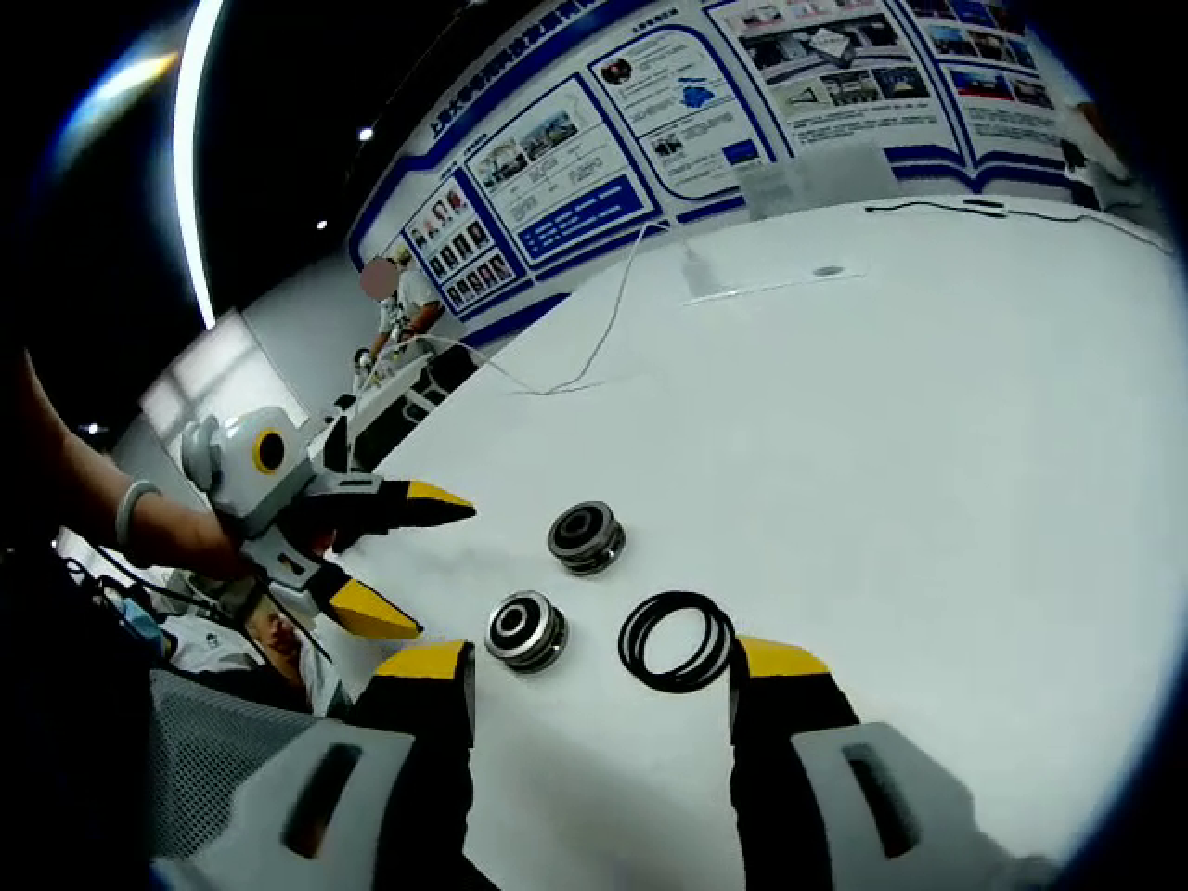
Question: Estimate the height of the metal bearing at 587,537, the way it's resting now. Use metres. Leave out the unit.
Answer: 0.021

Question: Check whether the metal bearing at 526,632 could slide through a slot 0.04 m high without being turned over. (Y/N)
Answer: Y

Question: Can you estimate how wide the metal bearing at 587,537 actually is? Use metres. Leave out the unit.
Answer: 0.037

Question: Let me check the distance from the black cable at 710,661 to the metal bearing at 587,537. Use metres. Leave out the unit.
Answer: 0.095

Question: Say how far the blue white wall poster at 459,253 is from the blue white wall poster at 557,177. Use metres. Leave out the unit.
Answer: 1.232

